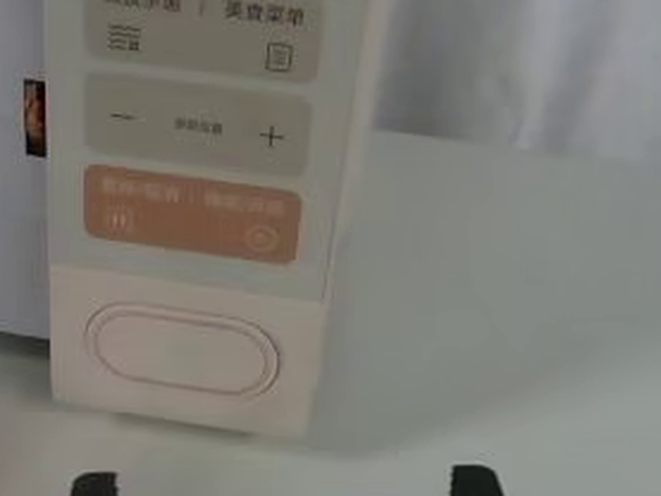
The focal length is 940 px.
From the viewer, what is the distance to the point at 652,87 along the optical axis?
596mm

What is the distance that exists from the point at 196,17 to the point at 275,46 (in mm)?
20

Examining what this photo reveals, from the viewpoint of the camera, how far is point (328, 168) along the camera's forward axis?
0.243 m

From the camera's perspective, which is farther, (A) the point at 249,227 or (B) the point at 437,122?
(B) the point at 437,122

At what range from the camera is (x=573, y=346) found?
38.0 centimetres

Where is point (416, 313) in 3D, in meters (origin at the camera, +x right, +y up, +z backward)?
(0.033, -0.026, -0.382)

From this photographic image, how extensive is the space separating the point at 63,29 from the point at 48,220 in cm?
5.6

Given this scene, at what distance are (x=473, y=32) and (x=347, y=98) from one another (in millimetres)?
378

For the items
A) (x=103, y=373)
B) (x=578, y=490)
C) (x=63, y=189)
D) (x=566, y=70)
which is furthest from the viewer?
(x=566, y=70)

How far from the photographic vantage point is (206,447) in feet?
0.995

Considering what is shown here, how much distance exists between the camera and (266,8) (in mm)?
221

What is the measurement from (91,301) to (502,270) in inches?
8.17

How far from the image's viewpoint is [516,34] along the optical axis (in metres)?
0.586

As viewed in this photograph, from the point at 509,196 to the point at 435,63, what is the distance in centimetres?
15.4

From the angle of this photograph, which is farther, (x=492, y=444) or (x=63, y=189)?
(x=492, y=444)

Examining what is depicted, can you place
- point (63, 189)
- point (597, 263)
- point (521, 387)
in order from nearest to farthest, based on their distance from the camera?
1. point (63, 189)
2. point (521, 387)
3. point (597, 263)

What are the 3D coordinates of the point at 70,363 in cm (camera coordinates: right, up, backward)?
(-7.9, -3.5, -28.2)

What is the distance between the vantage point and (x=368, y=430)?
32.2cm

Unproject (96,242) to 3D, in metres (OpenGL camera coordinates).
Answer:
(-0.065, 0.002, -0.258)

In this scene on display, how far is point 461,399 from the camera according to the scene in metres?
0.343

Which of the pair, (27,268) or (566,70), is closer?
(27,268)

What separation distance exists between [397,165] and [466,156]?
4.5 cm

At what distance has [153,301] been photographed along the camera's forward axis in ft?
0.877
